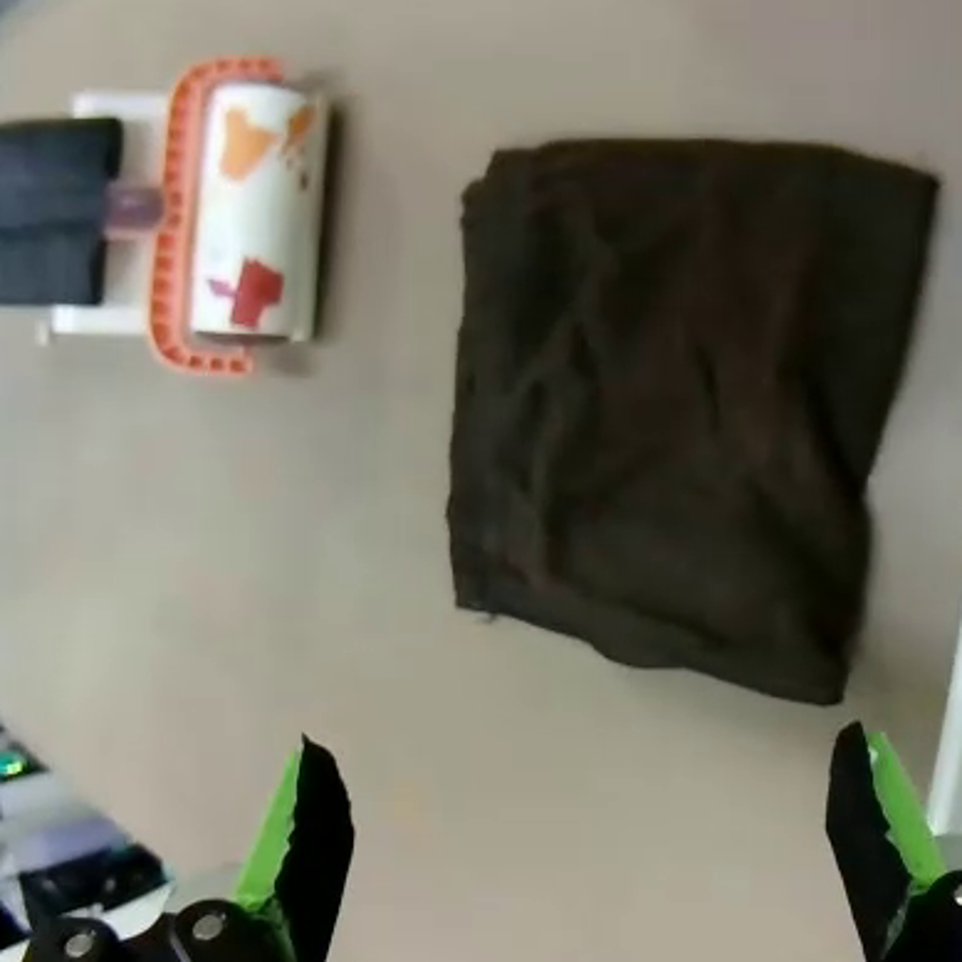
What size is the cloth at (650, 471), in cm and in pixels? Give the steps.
Real size ≈ 16.9 cm
Edge pixels: (616, 659), (711, 141)
Size in pixels = √((711 − 616)² + (659 − 141)²) = 527 px
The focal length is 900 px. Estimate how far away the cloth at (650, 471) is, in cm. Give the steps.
Depth = focal length × real size ÷ size in pixels = 900 × 16.9 ÷ 527 = 28.9 cm
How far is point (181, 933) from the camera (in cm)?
8.8
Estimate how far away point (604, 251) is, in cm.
28.6
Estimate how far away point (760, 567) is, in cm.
25.5
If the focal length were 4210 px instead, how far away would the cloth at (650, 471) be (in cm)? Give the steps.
Depth = focal length × real size ÷ size in pixels = 4210 × 16.9 ÷ 527 = 135.0 cm
